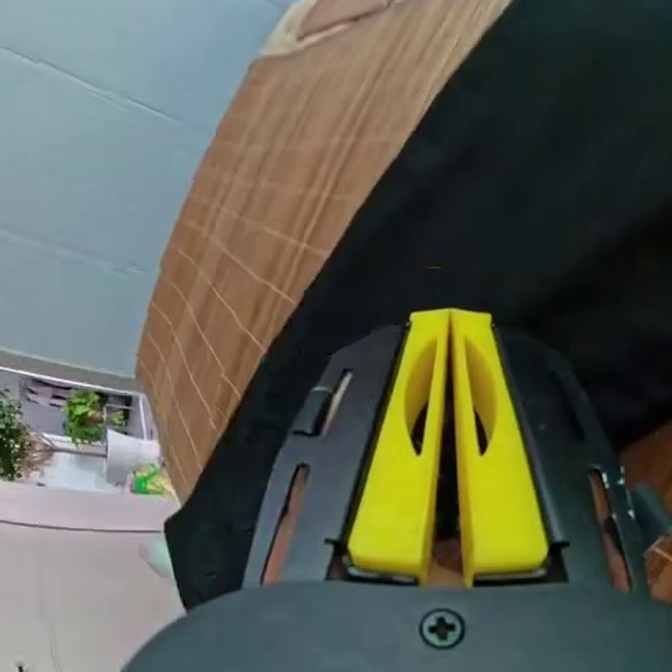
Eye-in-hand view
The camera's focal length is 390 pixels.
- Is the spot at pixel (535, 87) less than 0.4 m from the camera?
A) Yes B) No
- A
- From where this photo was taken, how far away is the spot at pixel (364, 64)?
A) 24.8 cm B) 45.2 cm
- B
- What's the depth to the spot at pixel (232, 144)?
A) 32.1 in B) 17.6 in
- A
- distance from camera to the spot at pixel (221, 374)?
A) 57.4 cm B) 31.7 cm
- A
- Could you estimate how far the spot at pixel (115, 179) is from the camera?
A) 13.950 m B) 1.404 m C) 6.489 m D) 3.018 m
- B
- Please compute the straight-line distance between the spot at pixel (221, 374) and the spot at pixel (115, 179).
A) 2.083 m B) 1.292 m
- B
